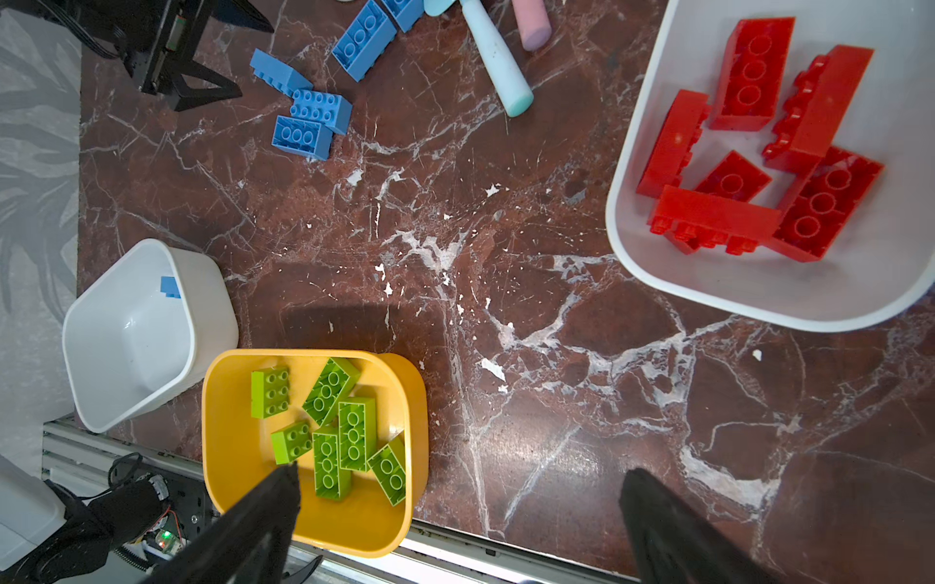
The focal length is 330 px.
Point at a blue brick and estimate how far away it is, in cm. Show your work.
Position in the image: (371, 31)
Endpoints: (348, 27), (381, 53)
Apparent span = sqrt((381 - 348)^2 + (53 - 27)^2) = 42 px
Actual span: about 4.3 cm
Distance = focal length * actual span / apparent span = 330 * 4.3 / 42 = 33.8 cm
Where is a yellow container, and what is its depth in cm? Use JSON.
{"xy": [358, 526], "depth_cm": 30.6}
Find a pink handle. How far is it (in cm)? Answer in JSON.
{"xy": [533, 25], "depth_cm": 27.8}
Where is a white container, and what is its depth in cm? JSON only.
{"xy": [803, 302], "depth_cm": 21.5}
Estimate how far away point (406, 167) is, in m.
0.343
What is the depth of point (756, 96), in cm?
22.8
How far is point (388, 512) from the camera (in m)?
0.317
